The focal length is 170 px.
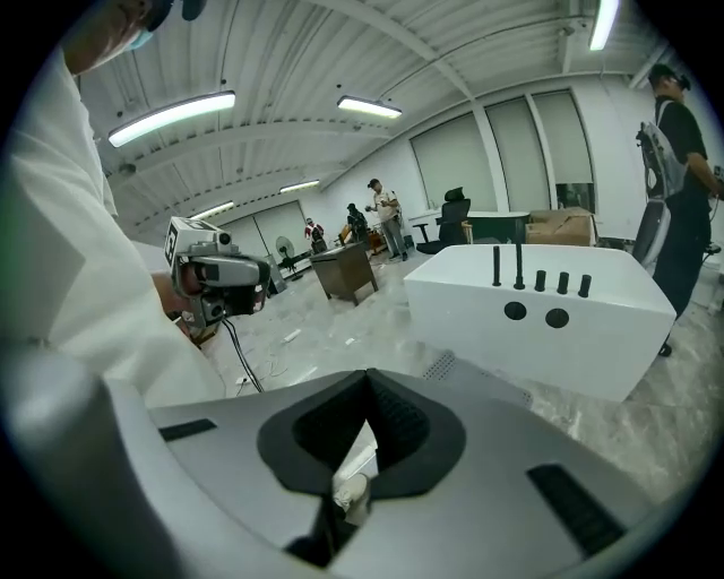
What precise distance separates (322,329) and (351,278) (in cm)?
71.5

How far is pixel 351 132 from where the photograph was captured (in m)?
2.378

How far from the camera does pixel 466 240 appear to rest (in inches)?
71.64

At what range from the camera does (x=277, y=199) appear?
16.444 ft

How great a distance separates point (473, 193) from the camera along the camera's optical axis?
2.836 m

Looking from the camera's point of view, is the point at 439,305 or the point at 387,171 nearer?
the point at 439,305

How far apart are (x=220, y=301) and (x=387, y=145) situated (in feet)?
15.883

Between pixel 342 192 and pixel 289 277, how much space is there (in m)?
3.345

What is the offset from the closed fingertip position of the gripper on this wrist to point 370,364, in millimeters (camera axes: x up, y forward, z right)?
(-558, 1152, 50)

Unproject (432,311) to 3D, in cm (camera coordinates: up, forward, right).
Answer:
(-16.6, 107.0, 44.5)

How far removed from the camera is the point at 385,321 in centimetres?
172.4

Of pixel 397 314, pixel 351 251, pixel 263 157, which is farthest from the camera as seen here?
pixel 263 157

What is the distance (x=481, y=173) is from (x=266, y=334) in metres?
4.661

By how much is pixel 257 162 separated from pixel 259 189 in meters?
1.645

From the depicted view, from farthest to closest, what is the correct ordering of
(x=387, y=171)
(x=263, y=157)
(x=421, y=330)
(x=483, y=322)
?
(x=387, y=171), (x=263, y=157), (x=421, y=330), (x=483, y=322)

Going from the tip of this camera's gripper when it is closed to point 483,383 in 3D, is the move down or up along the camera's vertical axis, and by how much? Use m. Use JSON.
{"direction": "down", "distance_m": 0.521}

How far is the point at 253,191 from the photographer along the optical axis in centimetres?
386.1

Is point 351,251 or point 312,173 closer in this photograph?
point 351,251

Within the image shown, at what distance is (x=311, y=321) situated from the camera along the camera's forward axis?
87.07 inches

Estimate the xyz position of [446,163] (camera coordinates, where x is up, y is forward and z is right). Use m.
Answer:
(2.558, 2.894, 1.688)

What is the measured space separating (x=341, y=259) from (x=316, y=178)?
426.4 cm

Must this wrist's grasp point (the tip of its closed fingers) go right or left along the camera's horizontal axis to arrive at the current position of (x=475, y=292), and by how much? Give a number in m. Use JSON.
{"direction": "right", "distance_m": 0.569}

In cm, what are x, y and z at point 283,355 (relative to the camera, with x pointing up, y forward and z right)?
(-75.8, 168.4, -89.0)

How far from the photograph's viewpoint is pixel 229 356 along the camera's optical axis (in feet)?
6.412

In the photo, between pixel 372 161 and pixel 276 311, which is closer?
pixel 276 311

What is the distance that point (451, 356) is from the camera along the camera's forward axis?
3.482 ft

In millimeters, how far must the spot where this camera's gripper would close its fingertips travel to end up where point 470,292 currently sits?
888
